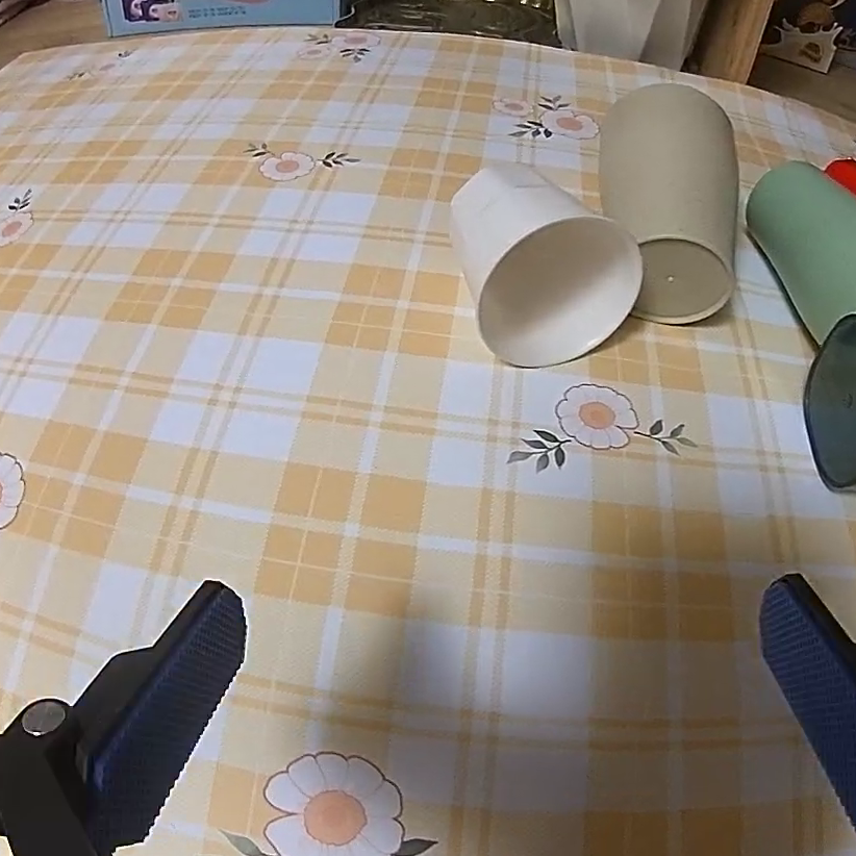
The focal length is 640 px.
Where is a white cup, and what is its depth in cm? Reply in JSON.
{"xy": [552, 272], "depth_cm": 23.0}
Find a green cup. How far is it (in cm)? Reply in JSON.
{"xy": [841, 258], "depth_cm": 24.2}
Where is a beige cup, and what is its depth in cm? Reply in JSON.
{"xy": [668, 141], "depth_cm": 26.2}
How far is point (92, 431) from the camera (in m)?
0.21
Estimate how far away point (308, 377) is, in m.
0.24
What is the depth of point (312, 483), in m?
0.21
